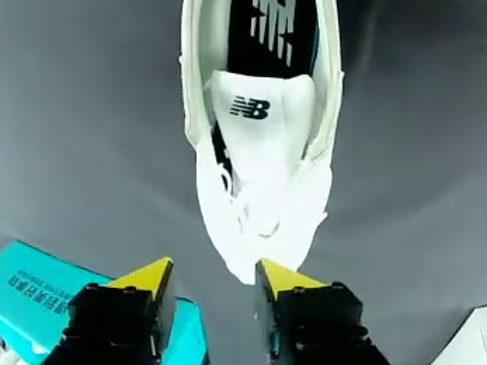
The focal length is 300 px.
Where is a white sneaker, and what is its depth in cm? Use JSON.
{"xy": [261, 41], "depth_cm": 17.7}
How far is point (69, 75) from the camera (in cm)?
28.1
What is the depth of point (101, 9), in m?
0.243
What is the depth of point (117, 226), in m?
0.343
